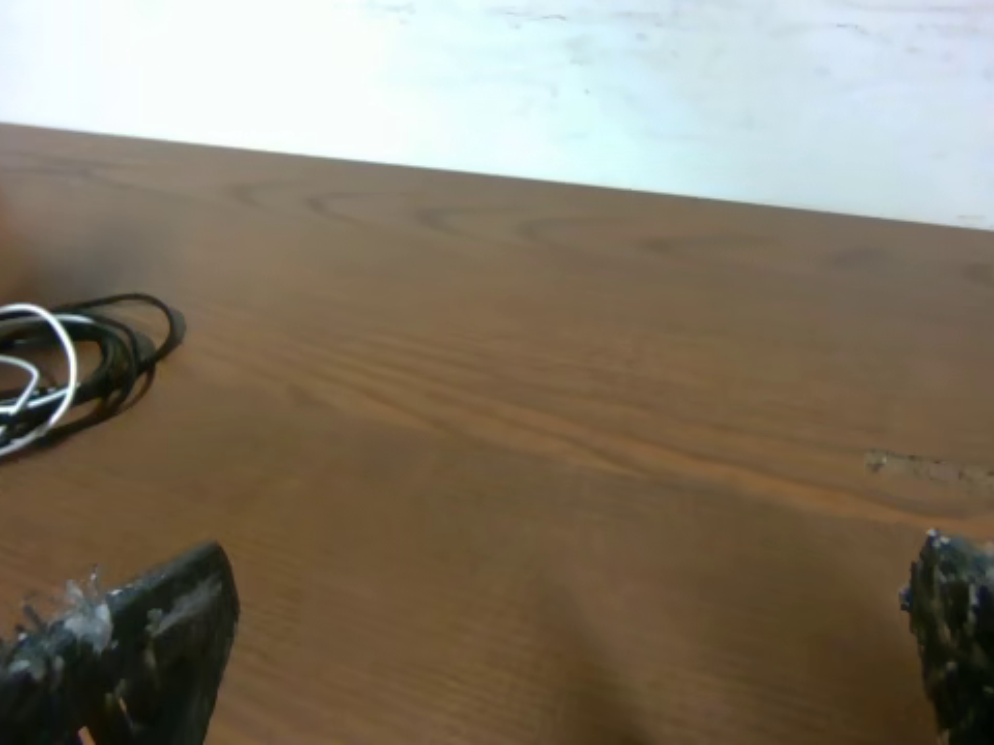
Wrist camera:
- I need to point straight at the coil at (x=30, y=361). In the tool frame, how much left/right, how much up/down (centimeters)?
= left by 31.9 and down by 8.9
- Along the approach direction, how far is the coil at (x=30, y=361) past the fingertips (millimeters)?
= 290
